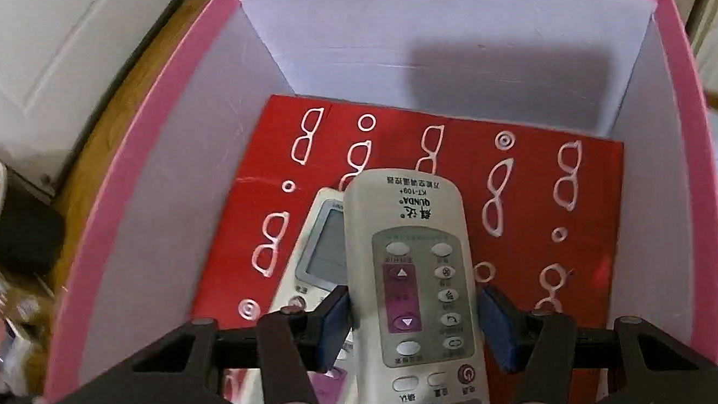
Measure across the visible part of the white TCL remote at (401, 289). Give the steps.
True size ≈ 4.1 cm
Endpoints: (350, 294), (474, 284)
Size in pixels = √((474 - 350)² + (294 - 284)²) = 124 px
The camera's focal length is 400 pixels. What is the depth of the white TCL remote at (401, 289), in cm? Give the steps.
Distance from the camera = focal length × true size / size in pixels = 400 × 4.1 / 124 = 13.2 cm
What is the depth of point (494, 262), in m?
0.182
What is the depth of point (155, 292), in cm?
16.5
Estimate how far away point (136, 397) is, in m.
0.050
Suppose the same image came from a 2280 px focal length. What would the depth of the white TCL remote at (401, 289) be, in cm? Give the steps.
Distance from the camera = focal length × true size / size in pixels = 2280 × 4.1 / 124 = 75.4 cm
